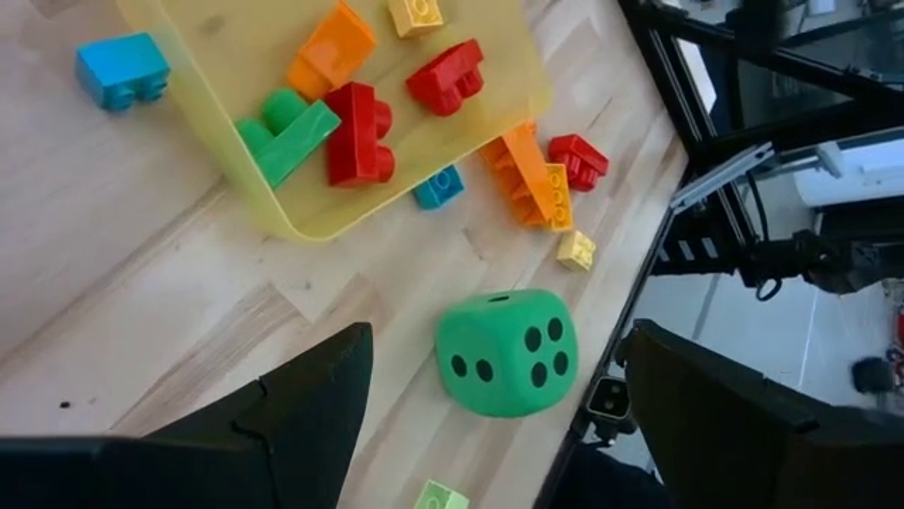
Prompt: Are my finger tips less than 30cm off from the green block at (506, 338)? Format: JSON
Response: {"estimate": true}

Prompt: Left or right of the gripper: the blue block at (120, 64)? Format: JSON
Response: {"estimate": "left"}

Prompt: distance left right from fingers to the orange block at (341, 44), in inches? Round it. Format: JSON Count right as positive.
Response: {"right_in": -3}

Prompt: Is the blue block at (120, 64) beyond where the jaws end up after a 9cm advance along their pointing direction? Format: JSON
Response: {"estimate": true}

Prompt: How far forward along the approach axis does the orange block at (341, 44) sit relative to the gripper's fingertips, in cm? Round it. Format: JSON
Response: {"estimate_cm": 20}

